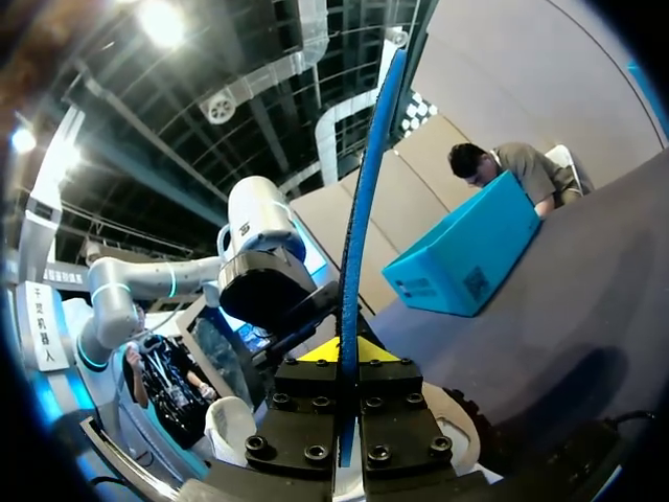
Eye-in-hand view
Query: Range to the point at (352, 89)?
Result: Around 3.96 m
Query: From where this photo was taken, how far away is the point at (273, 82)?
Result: Around 2.48 m
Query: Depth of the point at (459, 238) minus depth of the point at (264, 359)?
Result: Around 0.13 m
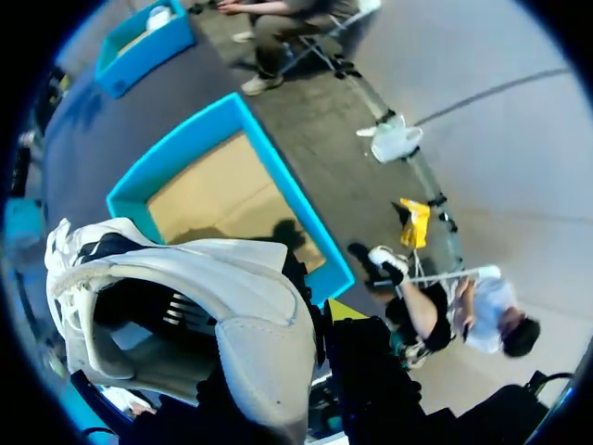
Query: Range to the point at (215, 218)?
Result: Around 0.38 m
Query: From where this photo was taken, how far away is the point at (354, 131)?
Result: Around 1.25 m
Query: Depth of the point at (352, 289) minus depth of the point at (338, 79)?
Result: Around -0.73 m
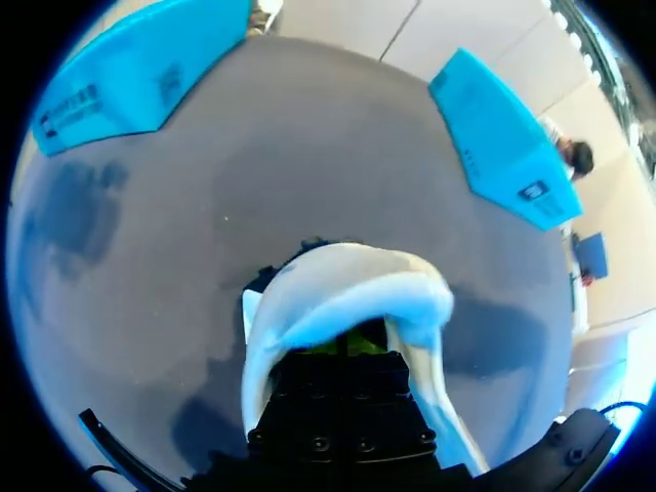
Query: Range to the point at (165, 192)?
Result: Around 0.13 m
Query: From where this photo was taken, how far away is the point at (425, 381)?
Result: Around 0.08 m
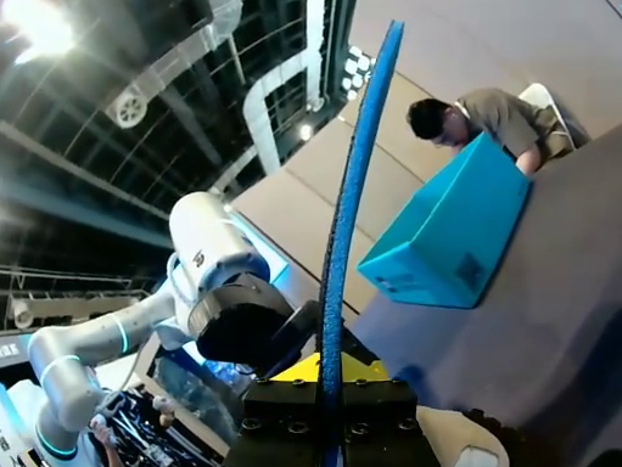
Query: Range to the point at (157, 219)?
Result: Around 4.94 m
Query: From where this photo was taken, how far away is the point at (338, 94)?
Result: Around 5.45 m
